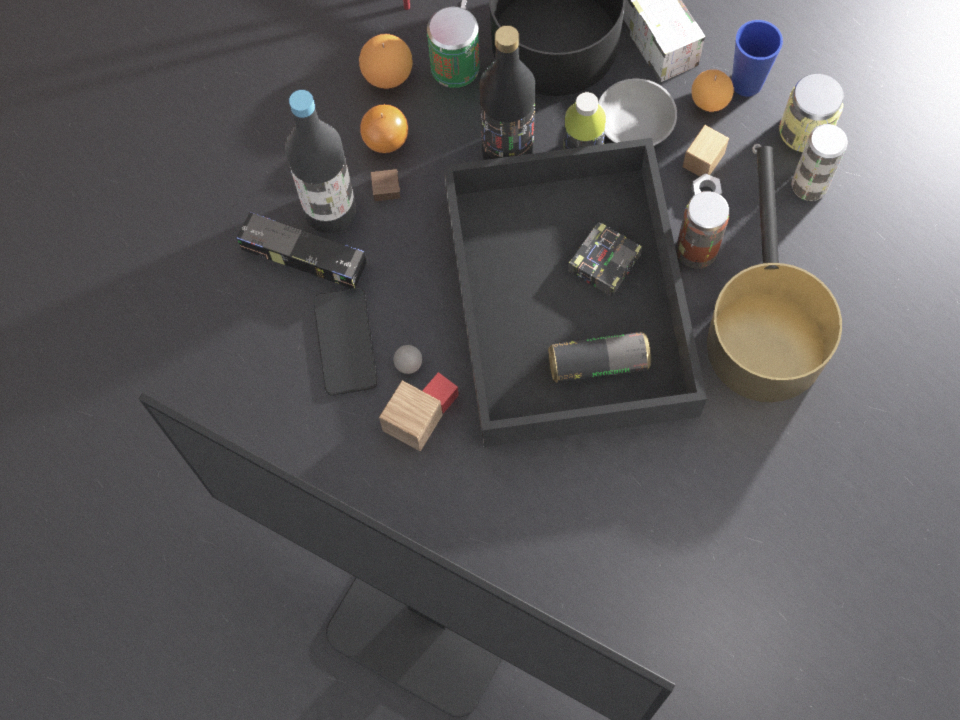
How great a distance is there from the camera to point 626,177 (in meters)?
2.043

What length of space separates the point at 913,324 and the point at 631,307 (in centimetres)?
39.5

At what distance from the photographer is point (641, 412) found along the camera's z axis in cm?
185.4

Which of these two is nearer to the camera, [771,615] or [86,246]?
[771,615]

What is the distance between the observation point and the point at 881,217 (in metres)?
2.013

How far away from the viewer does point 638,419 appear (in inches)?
74.05

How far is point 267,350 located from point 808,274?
0.755 metres

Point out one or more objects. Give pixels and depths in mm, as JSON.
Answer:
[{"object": "box", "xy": [302, 250], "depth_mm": 1971}, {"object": "can", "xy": [599, 357], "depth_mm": 1887}]

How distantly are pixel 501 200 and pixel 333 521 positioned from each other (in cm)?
72.7

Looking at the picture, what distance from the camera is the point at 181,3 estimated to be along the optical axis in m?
2.175

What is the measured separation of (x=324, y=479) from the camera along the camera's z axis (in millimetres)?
1890

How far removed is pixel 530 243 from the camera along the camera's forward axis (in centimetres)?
200.8

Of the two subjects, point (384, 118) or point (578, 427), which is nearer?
point (578, 427)

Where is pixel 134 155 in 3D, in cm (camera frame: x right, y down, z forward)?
(-51.7, -30.6, 207.8)

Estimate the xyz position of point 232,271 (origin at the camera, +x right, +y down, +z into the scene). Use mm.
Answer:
(-357, -128, 2006)

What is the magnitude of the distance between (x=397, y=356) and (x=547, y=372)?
210 millimetres

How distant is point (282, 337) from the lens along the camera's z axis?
1967 mm
